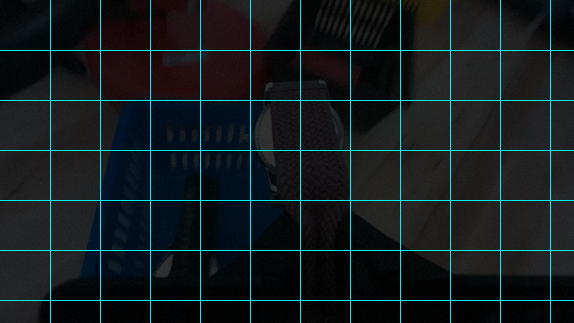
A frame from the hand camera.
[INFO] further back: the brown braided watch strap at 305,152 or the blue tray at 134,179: The blue tray.
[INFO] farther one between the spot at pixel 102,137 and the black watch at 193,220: The spot at pixel 102,137.
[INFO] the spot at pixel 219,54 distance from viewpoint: 23 cm.
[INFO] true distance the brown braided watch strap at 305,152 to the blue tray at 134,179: 10 cm.
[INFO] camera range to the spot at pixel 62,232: 16 cm.
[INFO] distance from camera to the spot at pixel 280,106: 10 cm.
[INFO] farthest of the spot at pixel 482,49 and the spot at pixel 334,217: The spot at pixel 482,49.
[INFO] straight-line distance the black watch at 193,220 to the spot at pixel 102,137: 10 cm.
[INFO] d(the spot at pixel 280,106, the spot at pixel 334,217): 4 cm.
